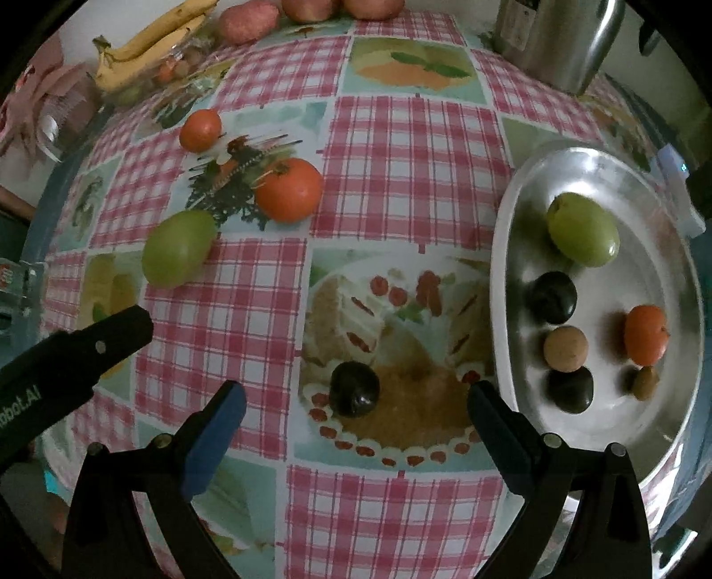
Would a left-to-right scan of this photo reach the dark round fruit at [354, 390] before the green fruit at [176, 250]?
no
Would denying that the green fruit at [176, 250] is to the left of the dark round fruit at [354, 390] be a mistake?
yes
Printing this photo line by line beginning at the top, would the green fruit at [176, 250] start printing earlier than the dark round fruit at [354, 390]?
yes
